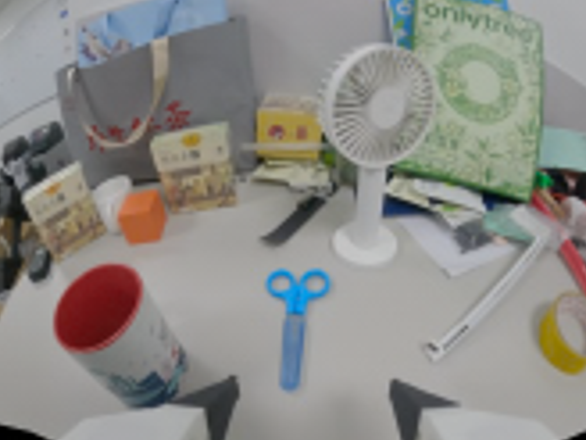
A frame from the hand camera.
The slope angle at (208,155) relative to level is 90 degrees.
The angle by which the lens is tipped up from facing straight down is 53 degrees.
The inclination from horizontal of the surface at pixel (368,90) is 89 degrees.
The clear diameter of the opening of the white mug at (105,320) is 3.0 in.
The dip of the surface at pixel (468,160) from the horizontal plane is 66 degrees.
